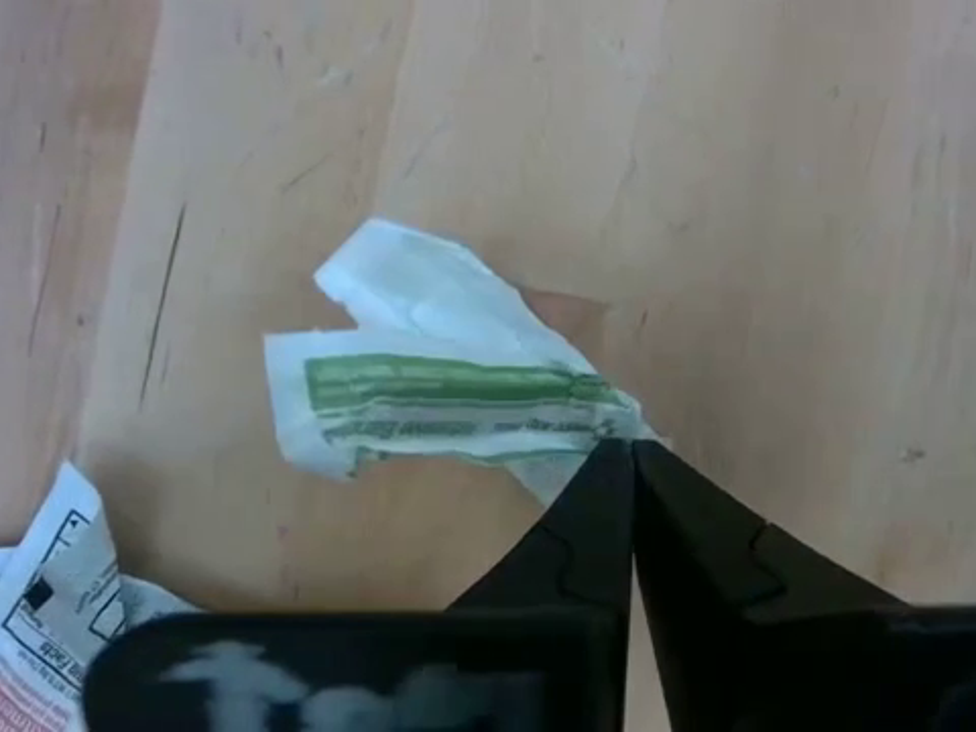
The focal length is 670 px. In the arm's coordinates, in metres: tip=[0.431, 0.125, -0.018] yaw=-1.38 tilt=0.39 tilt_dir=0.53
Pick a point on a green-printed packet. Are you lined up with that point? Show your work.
Green-printed packet: pixel (604, 415)
Going straight down, the gripper lands at: (645, 475)
Offset right in the picture ≈ -0.007 m
Offset up in the picture ≈ 0.010 m
Picture right, in the arm's axes = (cos(yaw), sin(yaw)) = (cos(-1.38), sin(-1.38)) = (0.190, -0.982)
Picture up, in the arm's axes = (-sin(yaw), cos(yaw)) = (0.982, 0.190)
Move = offset right · picture right + offset up · picture up = -0.007 · (0.190, -0.982) + 0.010 · (0.982, 0.190) = (0.008, 0.009) m
New position = tip + move = (0.431, 0.125) + (0.008, 0.009) = (0.439, 0.134) m
Distance to move = √(0.008² + 0.009²) = 0.012 m
Lined up (within 0.02 m)? 0.012 < 0.02, so yes
